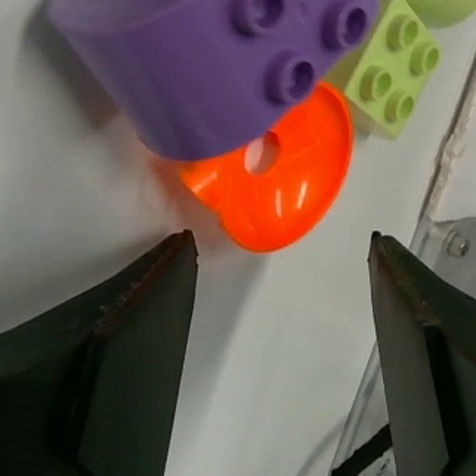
<question>For reaching the orange round lego seen at 269,189, does the purple rounded lego seen at 210,12 go up or down in the picture?
(A) up (B) down</question>
<answer>(B) down</answer>
<question>Does the orange round lego seen at 269,189 lie closer to the camera than the purple rounded lego seen at 210,12, or farther from it?
(A) farther (B) closer</question>
<answer>(A) farther</answer>
